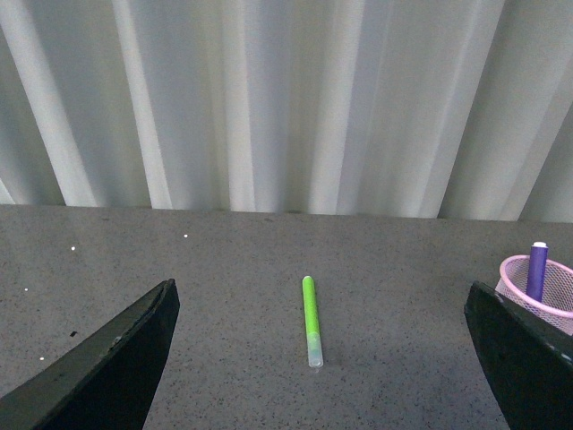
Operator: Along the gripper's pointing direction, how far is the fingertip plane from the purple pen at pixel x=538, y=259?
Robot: About 24.3 cm.
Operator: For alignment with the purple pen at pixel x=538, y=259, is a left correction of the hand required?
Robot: Nope.
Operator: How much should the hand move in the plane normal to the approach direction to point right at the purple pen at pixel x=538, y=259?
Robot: Right: 27.3 cm / down: 16.6 cm.
